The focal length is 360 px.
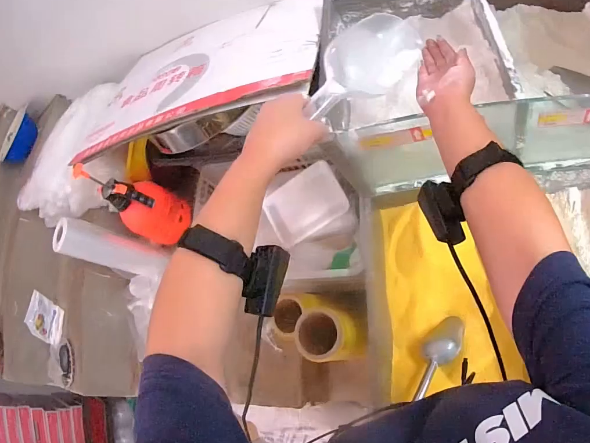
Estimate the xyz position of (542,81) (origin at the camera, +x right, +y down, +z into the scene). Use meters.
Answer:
(0.435, -0.277, 0.506)

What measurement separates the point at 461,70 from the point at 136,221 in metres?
0.790

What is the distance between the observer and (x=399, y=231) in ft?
2.248

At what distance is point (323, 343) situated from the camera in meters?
0.586

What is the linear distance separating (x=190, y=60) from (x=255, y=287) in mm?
634

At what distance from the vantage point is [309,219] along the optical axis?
0.824 m

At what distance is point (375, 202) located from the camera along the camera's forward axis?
0.677 metres

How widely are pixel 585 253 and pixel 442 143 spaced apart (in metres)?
0.466

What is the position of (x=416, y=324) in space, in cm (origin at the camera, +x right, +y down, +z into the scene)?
(22.2, 18.9, 61.1)

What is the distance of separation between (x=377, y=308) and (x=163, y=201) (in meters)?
0.598

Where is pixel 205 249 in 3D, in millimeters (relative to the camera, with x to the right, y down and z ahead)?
(-79, 22, 306)

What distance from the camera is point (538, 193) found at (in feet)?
0.837

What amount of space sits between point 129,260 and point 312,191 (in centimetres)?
52.5

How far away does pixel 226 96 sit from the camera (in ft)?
1.863

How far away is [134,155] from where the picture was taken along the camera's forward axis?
2.672 ft

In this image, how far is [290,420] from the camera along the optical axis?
46.08 inches

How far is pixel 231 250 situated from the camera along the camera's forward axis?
0.305m
